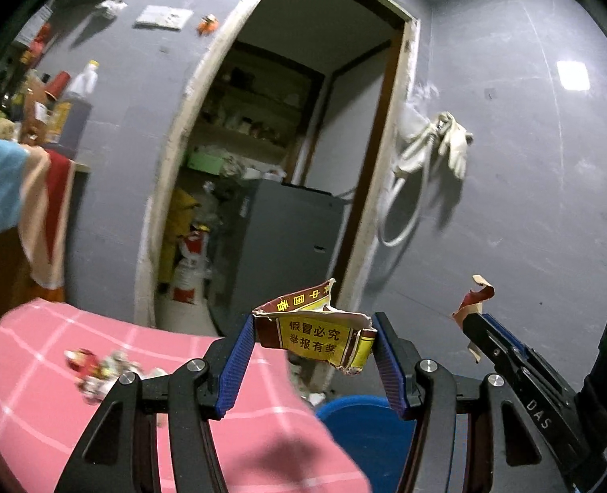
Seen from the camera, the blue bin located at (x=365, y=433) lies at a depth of 41 centimeters.
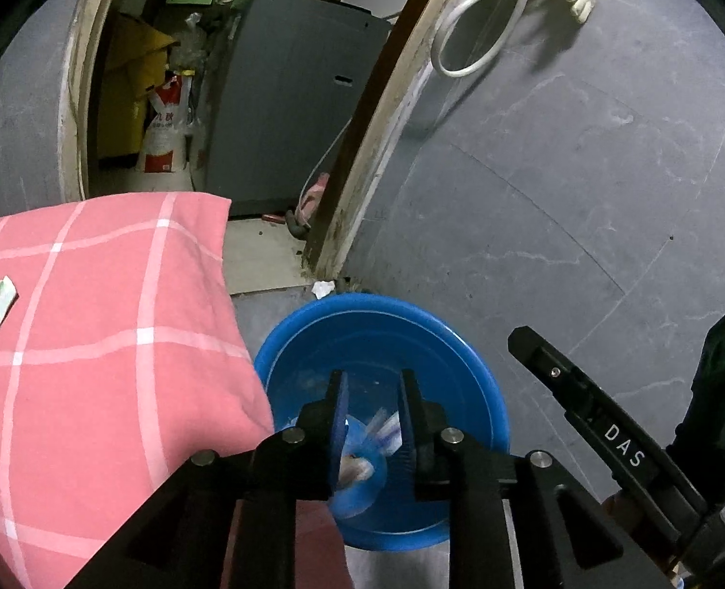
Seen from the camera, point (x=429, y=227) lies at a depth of 73 centimeters.
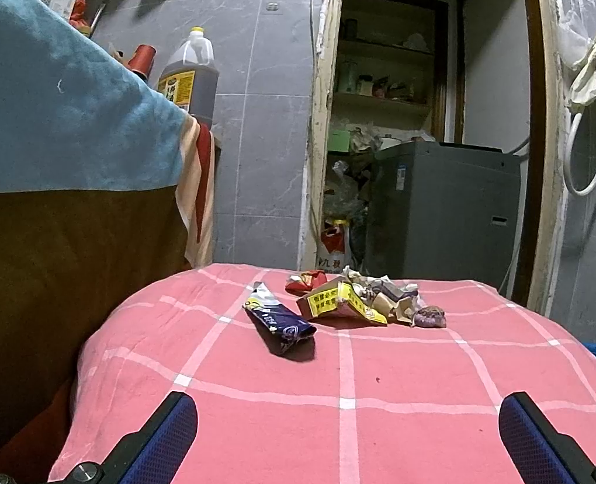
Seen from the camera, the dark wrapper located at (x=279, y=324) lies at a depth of 27 centimeters.
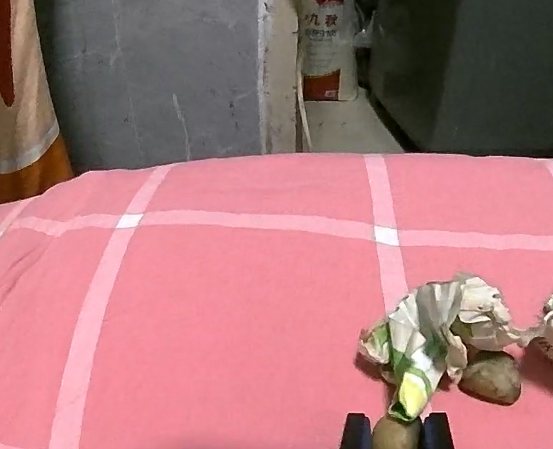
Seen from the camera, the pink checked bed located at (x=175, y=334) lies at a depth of 13 centimeters.
